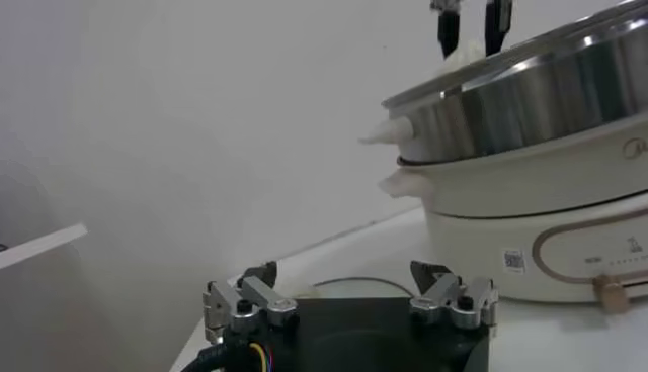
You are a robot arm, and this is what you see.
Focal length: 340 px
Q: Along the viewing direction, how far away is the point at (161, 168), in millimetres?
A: 646 millimetres
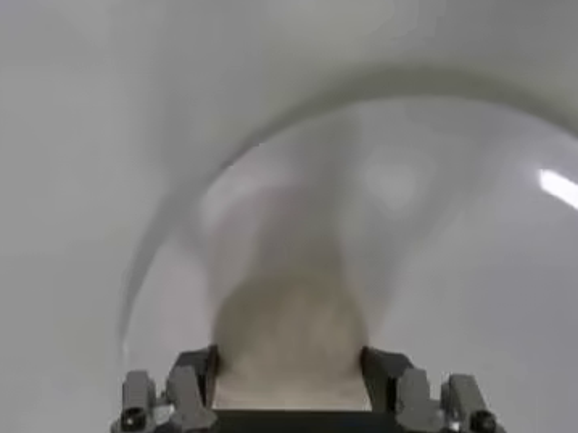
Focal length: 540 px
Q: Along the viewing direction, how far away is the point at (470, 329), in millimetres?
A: 294 millimetres
